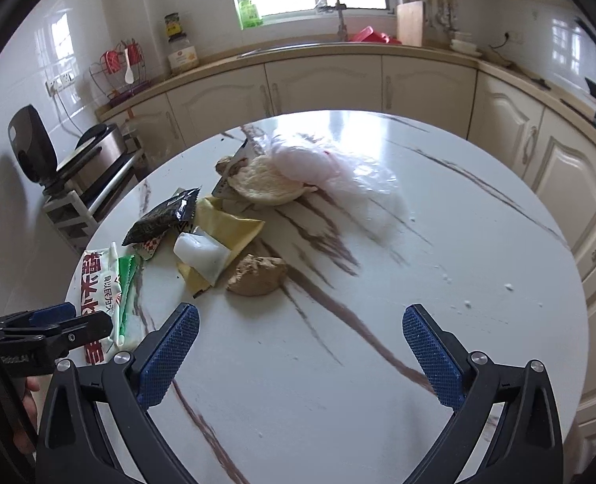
Q: Depth order question: does the surface at column 252, row 60 come after the surface at column 273, row 241 going away from the camera?
A. Yes
B. No
A: A
Q: is the surface at column 353, row 254 further away than 0.3 m from cam
A. Yes
B. No
A: B
Q: the surface at column 495, row 322 further from lens than the surface at column 191, row 156
A. Yes
B. No
A: B
Q: Need depth of the surface at column 434, row 222 from the camera.
A. 0.337 m
B. 0.179 m
A: B
Q: Guess how far the surface at column 277, row 231 is from the lens.
A. 0.196 m
B. 0.889 m
C. 0.418 m
A: A
Q: Between the surface at column 277, row 231 and the surface at column 495, row 322, what's the distance?
A. 0.093 m
B. 0.179 m
A: B
